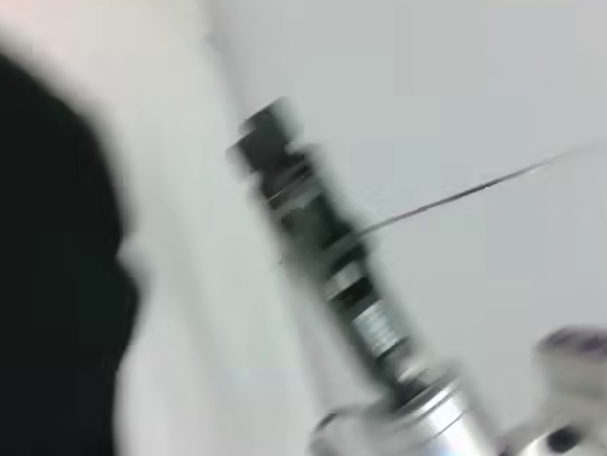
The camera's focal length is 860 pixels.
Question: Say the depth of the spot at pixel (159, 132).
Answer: 46.1 centimeters

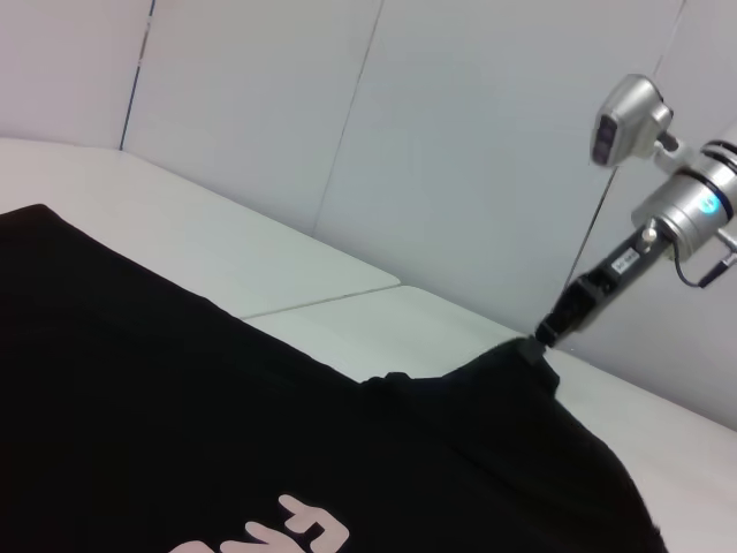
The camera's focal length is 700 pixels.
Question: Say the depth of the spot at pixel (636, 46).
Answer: 78.2 centimeters

